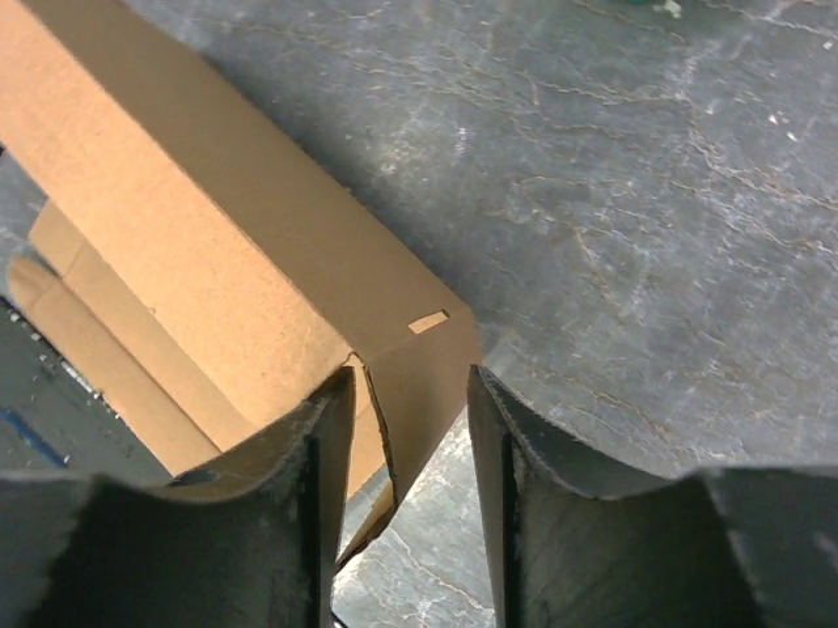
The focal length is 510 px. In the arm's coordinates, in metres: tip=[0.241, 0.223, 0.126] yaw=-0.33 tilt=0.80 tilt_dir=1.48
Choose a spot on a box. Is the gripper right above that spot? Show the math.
Box: pixel (233, 255)
Where the gripper would land: (430, 356)
Offset right in the image ≈ -0.052 m
Offset up in the image ≈ 0.036 m
Image right, in the arm's axes = (cos(yaw), sin(yaw)) = (cos(-0.33), sin(-0.33)) = (0.946, -0.324)
Image up, in the arm's axes = (-sin(yaw), cos(yaw)) = (0.324, 0.946)
Move = offset right * image right + offset up * image up = -0.052 * (0.946, -0.324) + 0.036 * (0.324, 0.946) = (-0.038, 0.051) m
Goal = tip + move = (0.241, 0.223) + (-0.038, 0.051) = (0.203, 0.274) m
Length of the move = sqrt((-0.038)^2 + 0.051^2) = 0.064 m
Lined up (within 0.02 m)? 0.064 >= 0.02, so no
